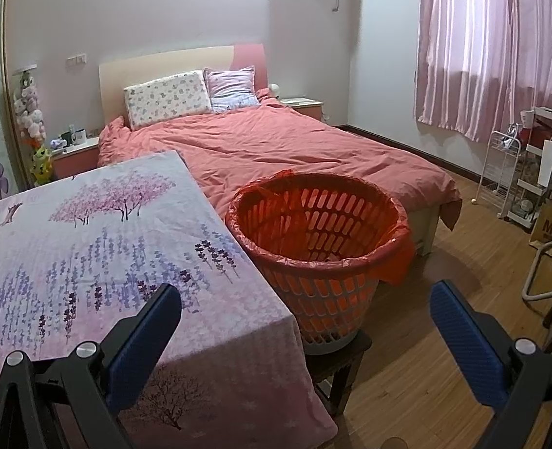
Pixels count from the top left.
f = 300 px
Say the depth of the spot at pixel (x=449, y=92). Give it in m. A rough figure will do. 2.0
Along the viewing direction, how far away is the spot at pixel (x=348, y=122) in m? A rough figure will do. 3.3
How far are the spot at pixel (x=149, y=345) and the spot at pixel (x=417, y=8) from each other in m? A rough figure will do. 3.0
What distance separates the spot at pixel (x=417, y=8) from the camera in m? A rough figure will do. 2.0
Please tell me the depth of the spot at pixel (x=347, y=134) as seen from the camera. Give it in m. A rough figure will do. 1.6
What distance is there between the spot at pixel (x=436, y=276) and the spot at pixel (x=449, y=92) in m? A rough figure will do. 1.7
What's the range from the camera to the spot at pixel (x=436, y=276) in m? A rough figure will do. 1.2
